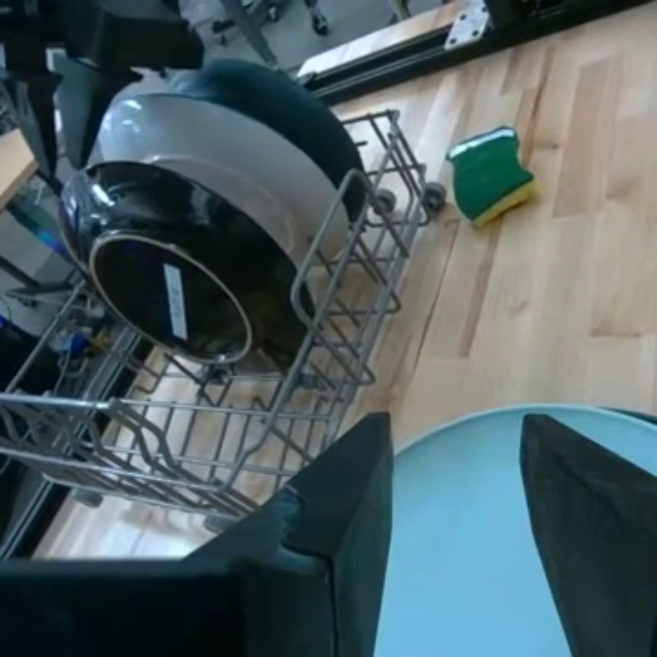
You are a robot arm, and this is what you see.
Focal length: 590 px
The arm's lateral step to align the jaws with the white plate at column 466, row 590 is 2.2 centimetres to the right.
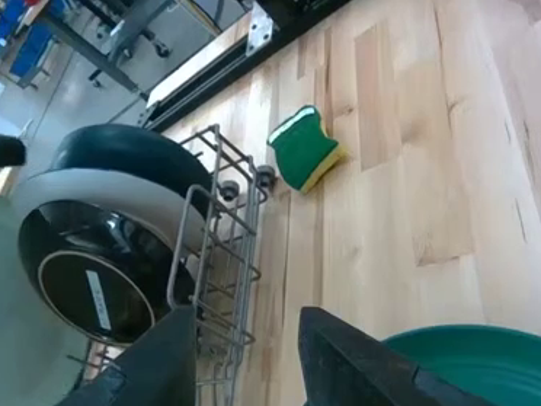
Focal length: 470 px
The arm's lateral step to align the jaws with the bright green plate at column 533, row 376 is 18.3 centimetres to the right.
